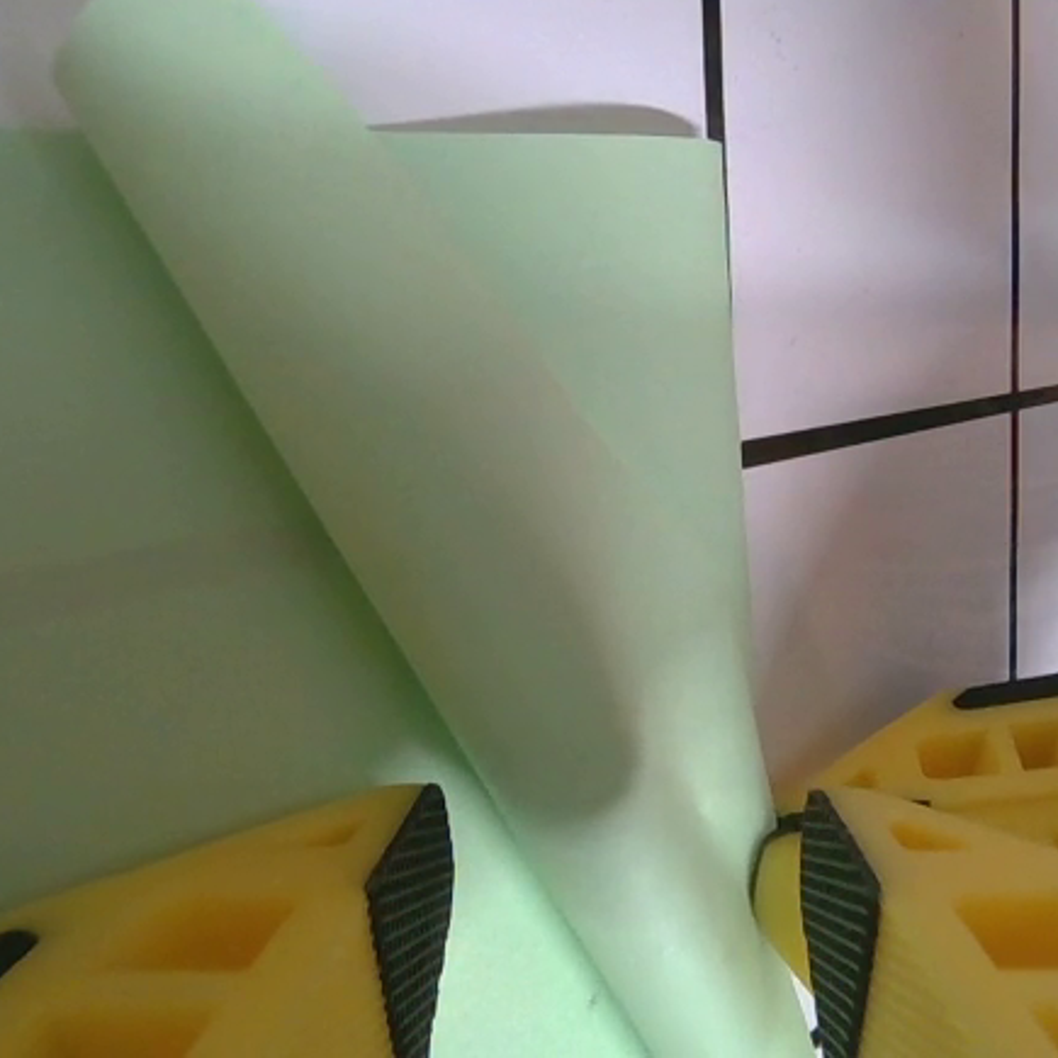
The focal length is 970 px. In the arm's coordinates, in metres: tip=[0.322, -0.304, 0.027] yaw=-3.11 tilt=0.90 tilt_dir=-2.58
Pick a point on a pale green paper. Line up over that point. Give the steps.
Pale green paper: at (558, 601)
Going straight down, the gripper lands at: (500, 782)
Error right in the picture ≈ 0.007 m
Error up in the picture ≈ 0.020 m
Picture right, in the arm's axes = (cos(yaw), sin(yaw)) = (cos(-3.11), sin(-3.11)) = (-1.000, -0.032)
Picture up, in the arm's axes = (-sin(yaw), cos(yaw)) = (0.032, -1.000)
Move = error right × picture right + error up × picture up = 0.007 × (-1.000, -0.032) + 0.020 × (0.032, -1.000) = (-0.006, -0.020) m
New position = tip + move = (0.322, -0.304) + (-0.006, -0.020) = (0.316, -0.324) m
Distance to move = √((-0.006)² + (-0.020)²) = 0.021 m
Lined up already (within 0.02 m)? 0.021 ≥ 0.02, so no
